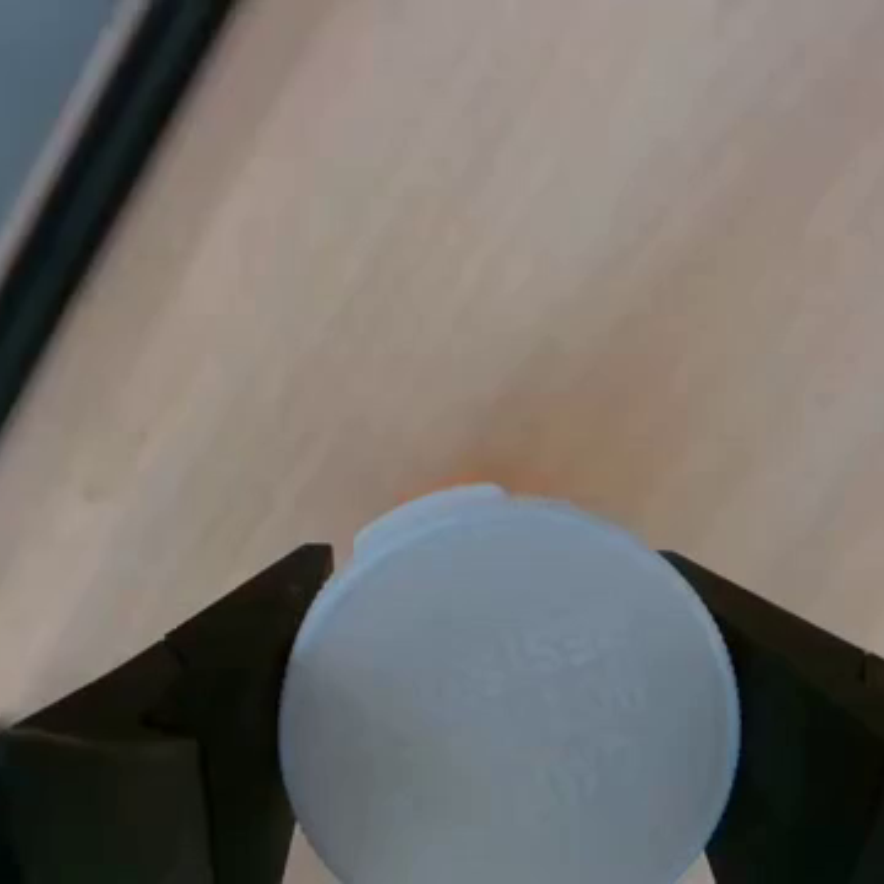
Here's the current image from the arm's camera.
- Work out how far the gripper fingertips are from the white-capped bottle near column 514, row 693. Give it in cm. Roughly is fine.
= 4
